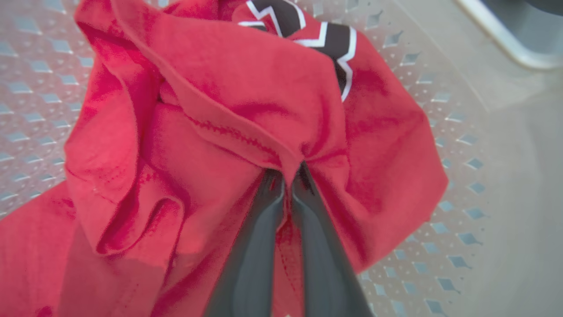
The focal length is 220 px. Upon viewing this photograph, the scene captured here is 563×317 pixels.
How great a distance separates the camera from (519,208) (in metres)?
0.086

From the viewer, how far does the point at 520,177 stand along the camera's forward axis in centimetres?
8.8

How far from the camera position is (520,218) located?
86 mm

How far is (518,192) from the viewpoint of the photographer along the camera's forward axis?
0.087 metres

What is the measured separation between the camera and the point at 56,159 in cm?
11.5

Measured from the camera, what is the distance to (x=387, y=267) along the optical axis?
13.9 centimetres

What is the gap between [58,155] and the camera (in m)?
0.115

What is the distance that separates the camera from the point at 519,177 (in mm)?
88
